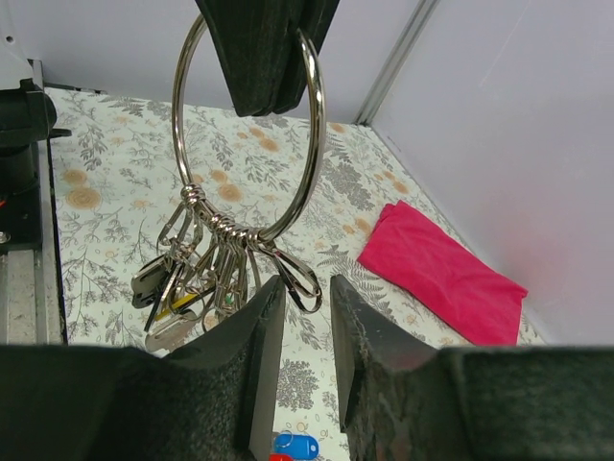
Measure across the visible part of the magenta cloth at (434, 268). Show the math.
Physical size ~ 29.3 cm
Edge pixels: (375, 227), (518, 328)
Size in pixels = sqrt((518 - 375)**2 + (328 - 227)**2) = 175 px
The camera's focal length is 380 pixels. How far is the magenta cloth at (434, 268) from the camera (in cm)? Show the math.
Depth = focal length * physical size / size in pixels = 380 * 29.3 / 175 = 63.6 cm
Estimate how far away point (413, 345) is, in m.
0.079
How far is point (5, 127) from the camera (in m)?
0.353
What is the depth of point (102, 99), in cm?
62.8
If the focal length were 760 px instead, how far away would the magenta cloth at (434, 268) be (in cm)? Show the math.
Depth = focal length * physical size / size in pixels = 760 * 29.3 / 175 = 127.2 cm
